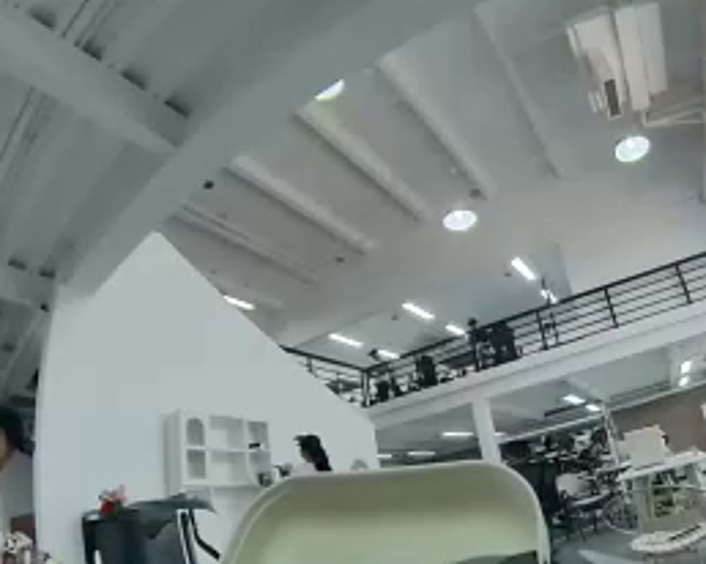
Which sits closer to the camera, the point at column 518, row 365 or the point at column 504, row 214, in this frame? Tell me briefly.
The point at column 518, row 365 is closer.
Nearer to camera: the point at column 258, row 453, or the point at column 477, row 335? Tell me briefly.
the point at column 258, row 453
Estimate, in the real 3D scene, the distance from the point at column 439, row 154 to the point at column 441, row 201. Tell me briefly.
Somewhere around 113 centimeters.
